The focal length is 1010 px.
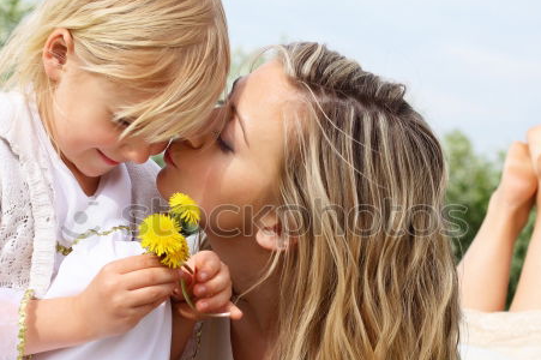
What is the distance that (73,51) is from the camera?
105 inches

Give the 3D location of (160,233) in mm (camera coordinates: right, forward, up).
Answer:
(-246, 2253, -119)

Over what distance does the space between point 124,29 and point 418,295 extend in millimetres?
1046

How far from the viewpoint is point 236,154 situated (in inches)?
106

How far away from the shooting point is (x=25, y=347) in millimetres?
2366

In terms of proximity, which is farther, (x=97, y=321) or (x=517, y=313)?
(x=517, y=313)

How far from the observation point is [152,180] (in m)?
3.05

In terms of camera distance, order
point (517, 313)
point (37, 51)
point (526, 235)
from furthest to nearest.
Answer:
point (526, 235) → point (517, 313) → point (37, 51)

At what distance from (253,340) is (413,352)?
50cm

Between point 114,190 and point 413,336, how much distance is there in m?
0.91

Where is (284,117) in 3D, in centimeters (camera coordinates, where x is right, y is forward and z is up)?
(4, 268, 17)

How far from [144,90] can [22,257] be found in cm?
53

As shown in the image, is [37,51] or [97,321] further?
[37,51]

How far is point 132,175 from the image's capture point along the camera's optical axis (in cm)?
300

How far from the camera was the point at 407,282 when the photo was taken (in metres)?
2.71

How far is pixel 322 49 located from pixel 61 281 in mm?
968

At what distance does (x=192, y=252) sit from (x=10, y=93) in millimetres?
683

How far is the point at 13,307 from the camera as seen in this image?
2384 millimetres

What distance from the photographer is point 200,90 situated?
2593 mm

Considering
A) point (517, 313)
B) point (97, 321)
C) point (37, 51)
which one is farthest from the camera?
point (517, 313)

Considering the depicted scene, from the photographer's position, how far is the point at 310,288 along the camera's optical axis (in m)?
2.66

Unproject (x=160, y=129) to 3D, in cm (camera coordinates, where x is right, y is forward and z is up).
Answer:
(-27, 253, 13)

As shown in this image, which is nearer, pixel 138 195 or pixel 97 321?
pixel 97 321
